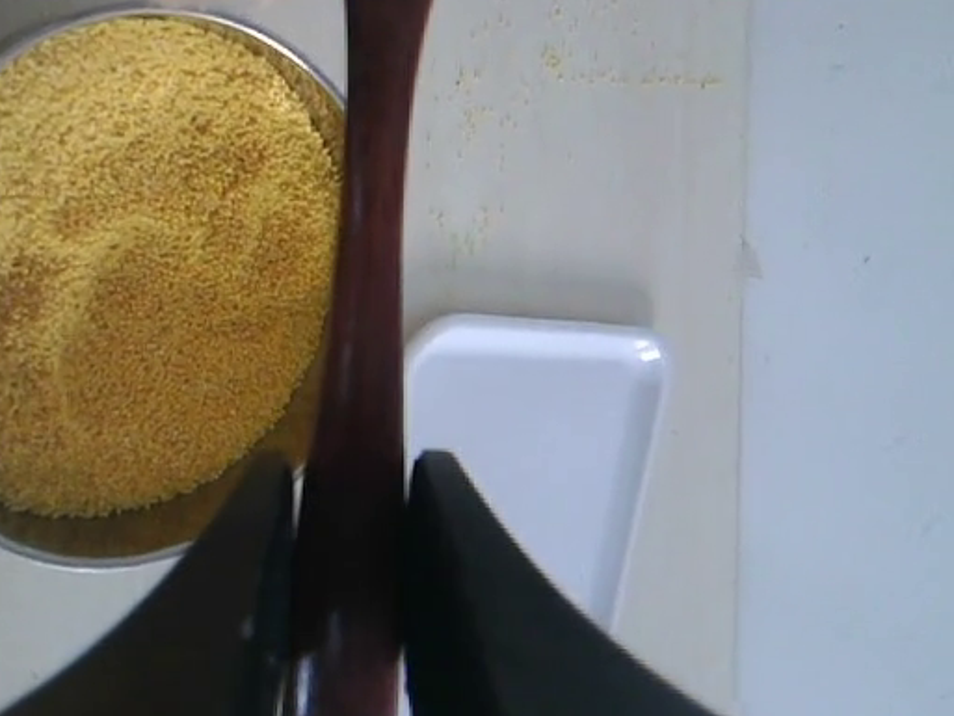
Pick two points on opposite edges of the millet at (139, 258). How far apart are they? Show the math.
Physical span ≈ 13.7 cm
Endpoints: (119, 556), (156, 14)
Span in the image = √((156 - 119)² + (556 - 14)²) = 543 px
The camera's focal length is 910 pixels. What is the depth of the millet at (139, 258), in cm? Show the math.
Depth = focal length · physical span / span in the image = 910 · 13.7 / 543 = 23.0 cm
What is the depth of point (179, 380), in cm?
26.0
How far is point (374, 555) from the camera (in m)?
0.10
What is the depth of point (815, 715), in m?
0.59
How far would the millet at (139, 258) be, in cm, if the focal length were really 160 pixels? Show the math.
Depth = focal length · physical span / span in the image = 160 · 13.7 / 543 = 4.0 cm
